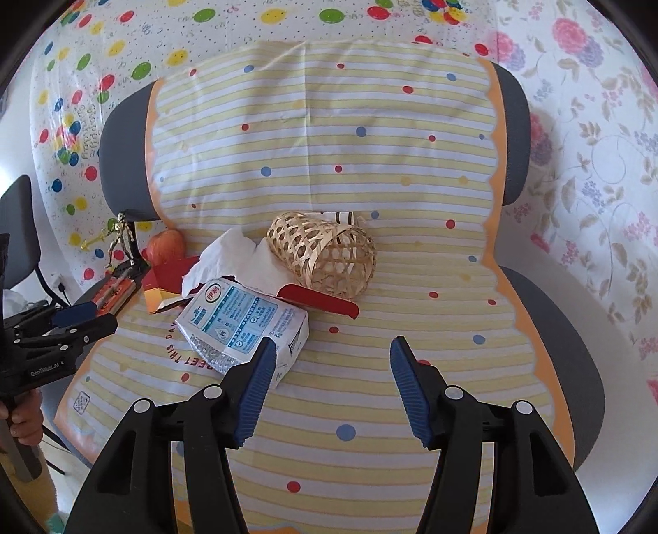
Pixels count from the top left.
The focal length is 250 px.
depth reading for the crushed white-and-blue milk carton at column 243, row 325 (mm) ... 204
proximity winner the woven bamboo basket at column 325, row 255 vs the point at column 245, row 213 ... woven bamboo basket at column 325, row 255
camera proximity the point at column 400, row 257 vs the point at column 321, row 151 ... point at column 321, row 151
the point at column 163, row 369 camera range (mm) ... 212
